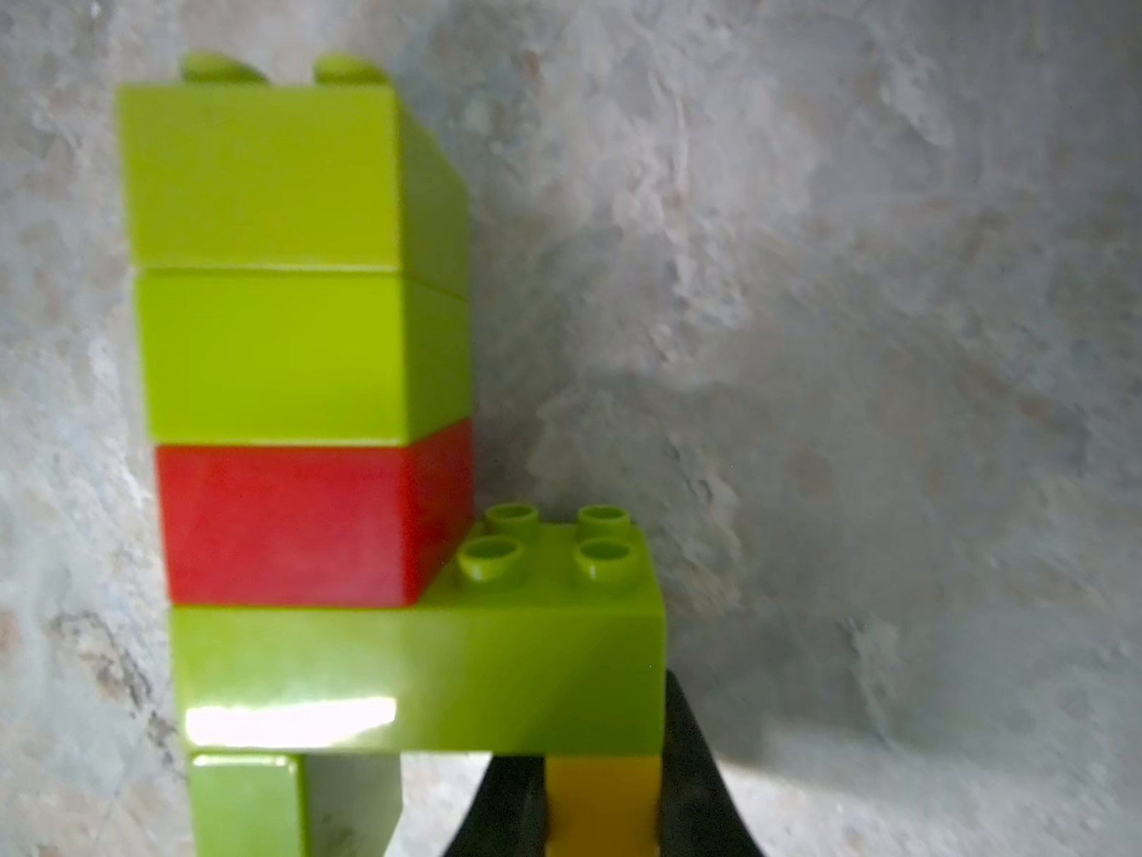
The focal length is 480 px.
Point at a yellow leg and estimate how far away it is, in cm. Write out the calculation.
Location: (602, 805)
Edges: (548, 806), (659, 806)
Size in the image = 659 - 548 = 111 px
True size: about 1.6 cm
Depth = focal length * true size / size in the image = 480 * 1.6 / 111 = 6.9 cm
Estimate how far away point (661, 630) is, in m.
0.065
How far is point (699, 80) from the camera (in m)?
0.082
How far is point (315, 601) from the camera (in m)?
0.065
